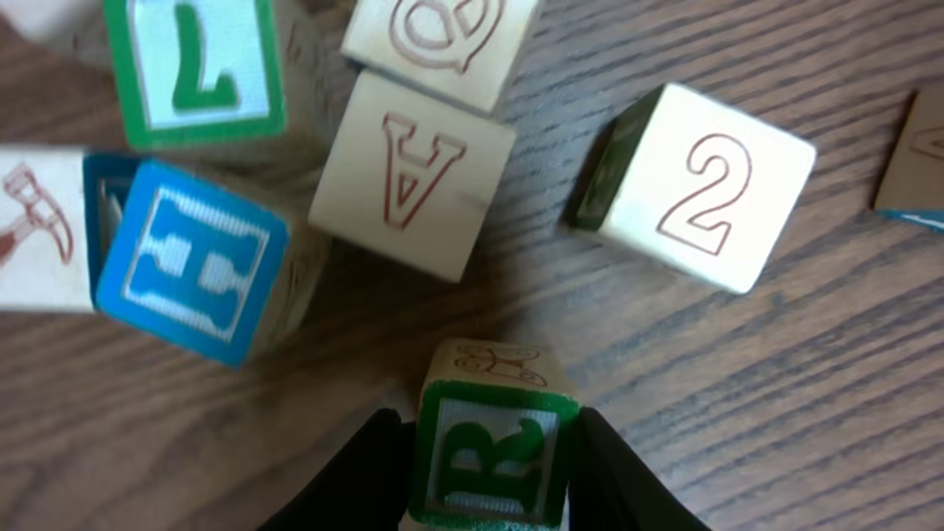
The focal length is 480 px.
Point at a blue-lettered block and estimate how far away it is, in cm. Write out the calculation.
Position in the image: (214, 264)
Edges: (183, 346), (239, 194)
Size in pixels = √((239 - 183)² + (346 - 194)²) = 162 px
Real size ≈ 3.1 cm
Depth = focal length × real size / size in pixels = 480 × 3.1 / 162 = 9.2 cm
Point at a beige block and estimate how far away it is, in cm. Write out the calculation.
Position in the image: (418, 161)
Edges: (334, 146), (486, 207)
Size in pixels = √((486 - 334)² + (207 - 146)²) = 164 px
Real size ≈ 2.9 cm
Depth = focal length × real size / size in pixels = 480 × 2.9 / 164 = 8.5 cm
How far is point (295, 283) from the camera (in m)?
0.102
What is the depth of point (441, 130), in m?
0.084
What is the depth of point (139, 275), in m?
0.088
